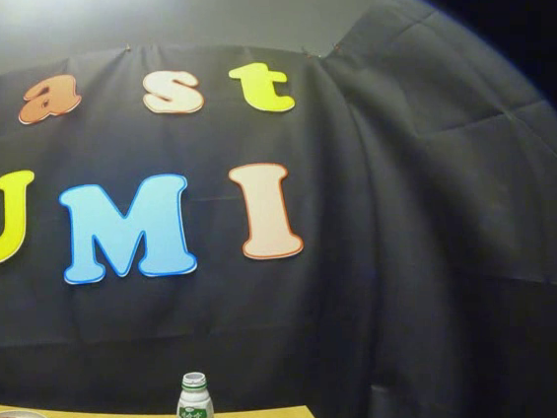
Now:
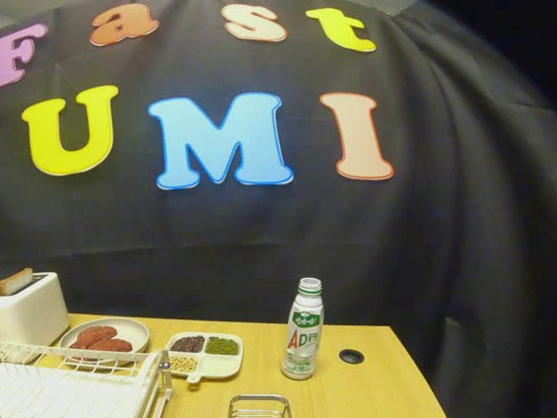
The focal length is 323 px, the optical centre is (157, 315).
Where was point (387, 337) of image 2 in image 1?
[302, 417]
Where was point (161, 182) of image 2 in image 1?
[68, 277]
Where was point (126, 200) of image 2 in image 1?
[37, 293]
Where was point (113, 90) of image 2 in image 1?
[30, 175]
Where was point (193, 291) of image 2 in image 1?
[100, 382]
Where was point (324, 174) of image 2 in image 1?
[230, 258]
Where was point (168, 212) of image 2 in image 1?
[75, 306]
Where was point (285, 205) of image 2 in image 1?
[190, 294]
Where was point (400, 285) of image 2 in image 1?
[318, 361]
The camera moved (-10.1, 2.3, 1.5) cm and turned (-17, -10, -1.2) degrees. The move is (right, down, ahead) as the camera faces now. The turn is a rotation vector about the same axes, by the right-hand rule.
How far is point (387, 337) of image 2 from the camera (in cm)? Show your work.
In image 1: (302, 417)
Lens distortion: too large to triangulate
Depth by eye ≈ 63.3 cm
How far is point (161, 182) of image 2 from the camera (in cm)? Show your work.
In image 1: (68, 277)
Lens distortion: too large to triangulate
Depth by eye ≈ 76.4 cm
